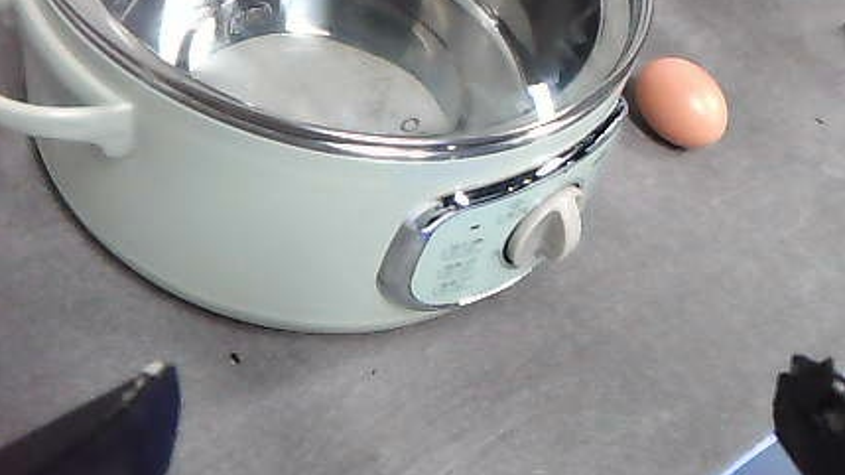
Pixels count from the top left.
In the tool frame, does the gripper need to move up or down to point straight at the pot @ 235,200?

To aim directly at the pot @ 235,200, the end effector must shift, in its own frame, down.

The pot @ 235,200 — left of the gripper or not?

yes

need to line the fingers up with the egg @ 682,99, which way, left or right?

That's right.

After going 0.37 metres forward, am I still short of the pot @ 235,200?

no

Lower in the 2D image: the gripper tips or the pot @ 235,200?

The gripper tips are lower in the 2D image.

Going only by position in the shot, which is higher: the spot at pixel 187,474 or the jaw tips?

The jaw tips are higher in the shot.

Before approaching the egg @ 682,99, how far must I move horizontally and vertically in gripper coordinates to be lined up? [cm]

You'd move 11.1 centimetres to the right and 4.6 centimetres down.

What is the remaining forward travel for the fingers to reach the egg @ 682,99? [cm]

I'd say 37.6 centimetres.

